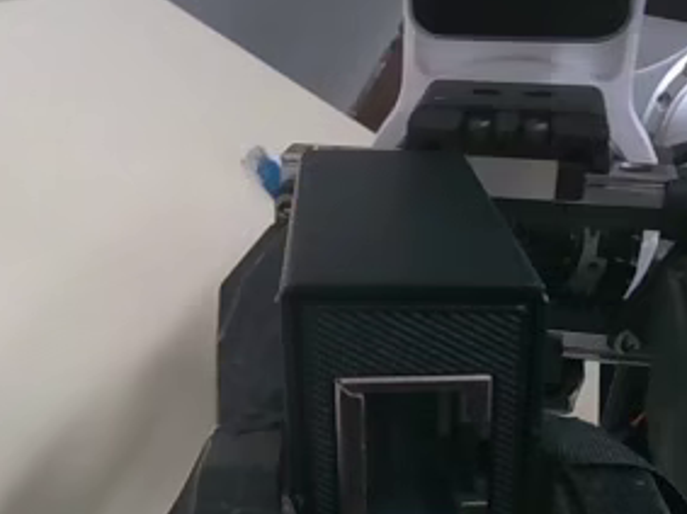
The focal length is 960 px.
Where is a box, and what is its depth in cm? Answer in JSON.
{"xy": [416, 490], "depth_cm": 8.2}
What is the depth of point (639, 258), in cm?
18.2
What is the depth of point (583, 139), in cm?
15.9
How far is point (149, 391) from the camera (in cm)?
34.1
